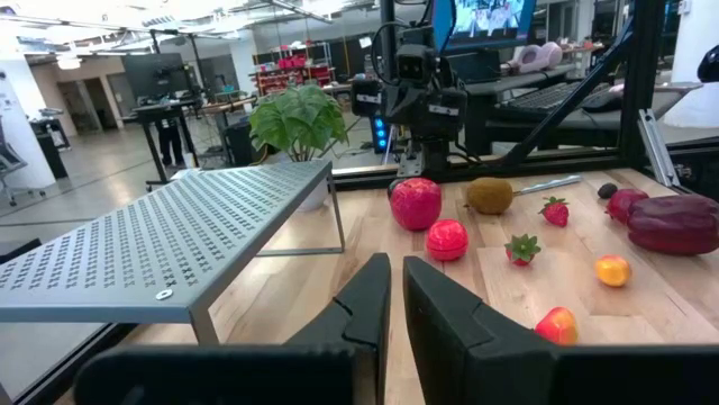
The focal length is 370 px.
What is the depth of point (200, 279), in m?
0.208
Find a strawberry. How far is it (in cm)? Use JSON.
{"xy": [555, 209], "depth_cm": 41.2}
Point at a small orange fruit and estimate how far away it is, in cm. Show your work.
Location: (612, 268)
Edge pixels: (602, 281), (624, 258)
Span in the image = √((624 - 602)² + (281 - 258)²) = 32 px
Actual span ≈ 2.6 cm
Distance from the camera = focal length · actual span / span in the image = 370 · 2.6 / 32 = 30.1 cm
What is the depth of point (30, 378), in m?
0.315
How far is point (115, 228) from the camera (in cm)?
29.3
